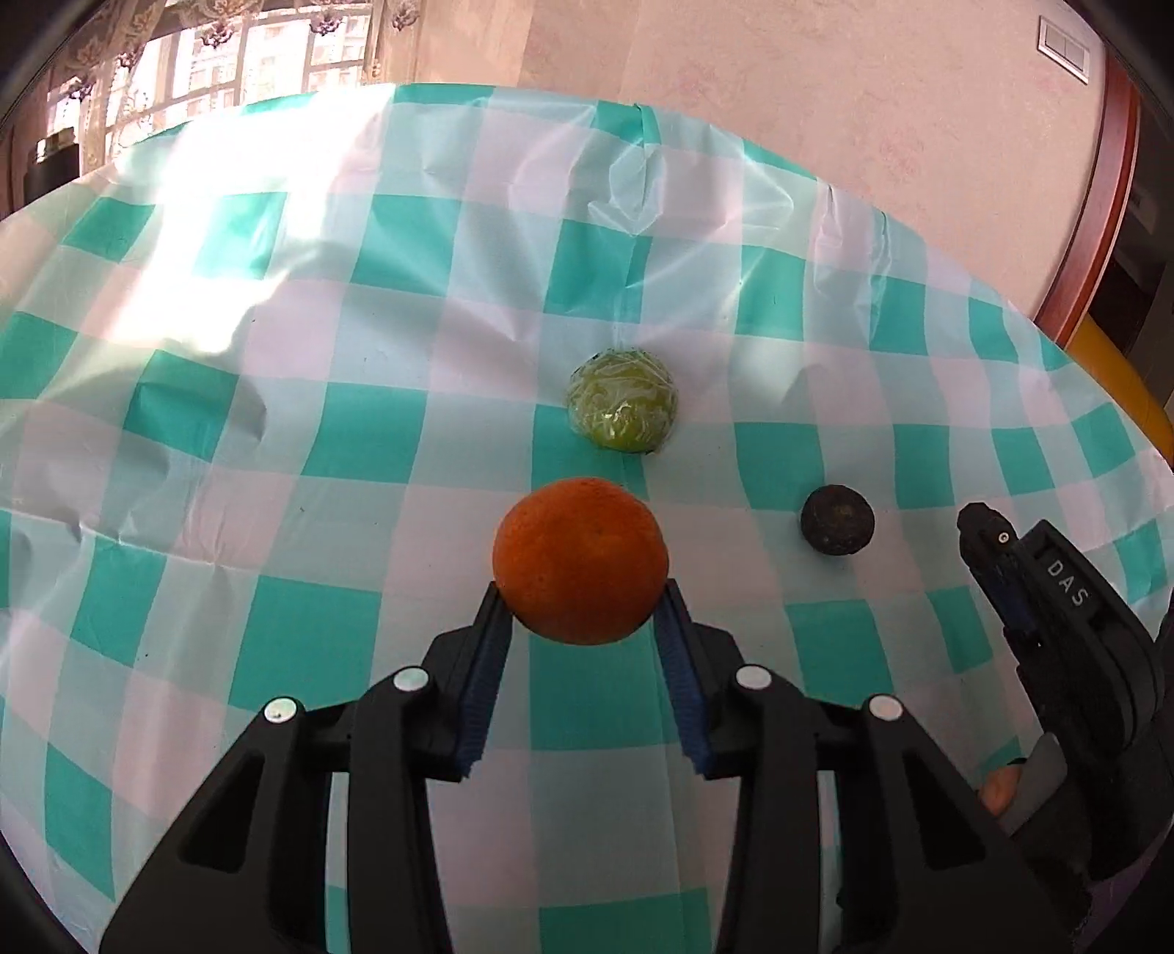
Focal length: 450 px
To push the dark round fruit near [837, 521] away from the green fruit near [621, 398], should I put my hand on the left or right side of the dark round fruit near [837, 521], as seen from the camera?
left

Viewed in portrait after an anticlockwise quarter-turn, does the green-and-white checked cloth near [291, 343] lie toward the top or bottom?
bottom

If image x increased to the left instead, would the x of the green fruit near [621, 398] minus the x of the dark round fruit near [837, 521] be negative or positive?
positive

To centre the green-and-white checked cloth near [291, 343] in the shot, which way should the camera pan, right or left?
left

